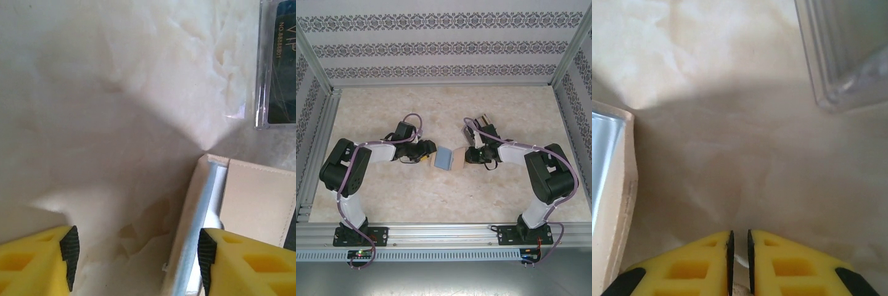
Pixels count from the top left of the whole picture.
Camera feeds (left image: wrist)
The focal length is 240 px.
- Less than 13 inches from the camera: is that where the dark card @ (x=294, y=68) is?
- yes
- What's the depth of pixel (x=213, y=223) in this frame, in inches? Round it.
- It's about 6 inches away.
- is the camera less than 5.6 inches away from pixel (x=69, y=32)
- yes
- Q: distance between pixel (x=69, y=32) and the dark card @ (x=294, y=68), in inches? Round it.
- Estimated: 7 inches.
- Could you work out the distance between pixel (x=44, y=286) and pixel (x=59, y=15), in inches? Round it.
- About 3 inches, straight-line.
- If I'm looking through this camera, how far away is pixel (x=113, y=232), in inches? Round it.
- Its depth is about 4 inches.
